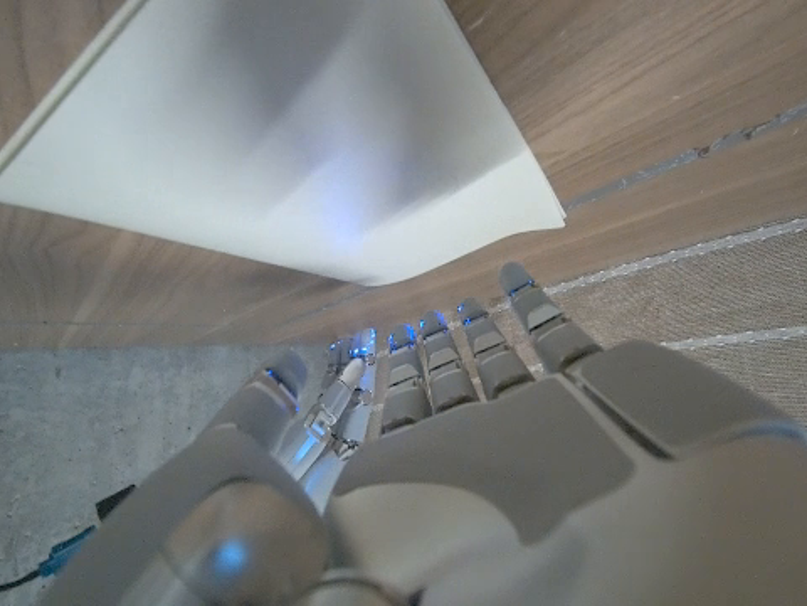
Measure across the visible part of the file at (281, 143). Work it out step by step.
Physical size ≈ 24.5 cm
Endpoints: (9, 143), (525, 143)
Size in the image = 525 − 9 = 516 px
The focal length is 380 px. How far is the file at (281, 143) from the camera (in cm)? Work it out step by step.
Distance from the camera = focal length × physical size / size in the image = 380 × 24.5 / 516 = 18.0 cm
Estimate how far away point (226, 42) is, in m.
0.132
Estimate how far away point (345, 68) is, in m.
0.148
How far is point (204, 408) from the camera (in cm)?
77.5
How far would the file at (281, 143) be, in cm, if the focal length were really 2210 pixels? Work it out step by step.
Distance from the camera = focal length × physical size / size in the image = 2210 × 24.5 / 516 = 104.9 cm
